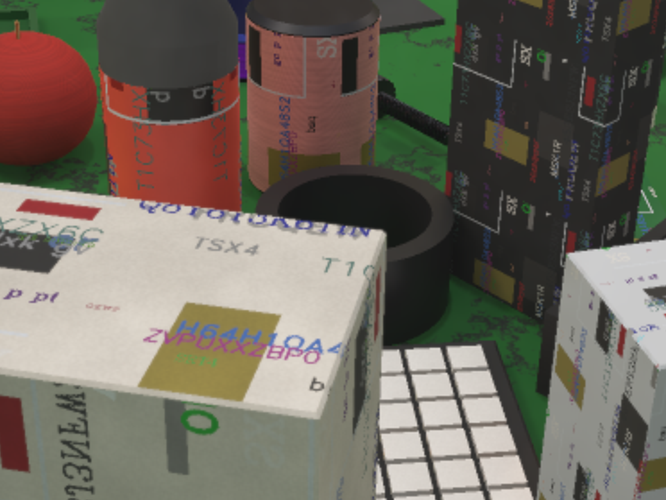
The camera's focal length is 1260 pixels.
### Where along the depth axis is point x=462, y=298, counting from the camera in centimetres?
Point x=462, y=298 sits 64 cm from the camera.

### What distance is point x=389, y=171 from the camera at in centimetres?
The camera is separated from point x=389, y=171 by 66 cm.

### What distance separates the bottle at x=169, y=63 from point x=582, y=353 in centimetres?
Between the bottle at x=169, y=63 and point x=582, y=353, the distance is 26 cm.

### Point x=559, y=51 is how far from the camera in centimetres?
The scene depth at point x=559, y=51 is 55 cm.

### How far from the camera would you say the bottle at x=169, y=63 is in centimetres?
From the lens, the bottle at x=169, y=63 is about 56 cm away.

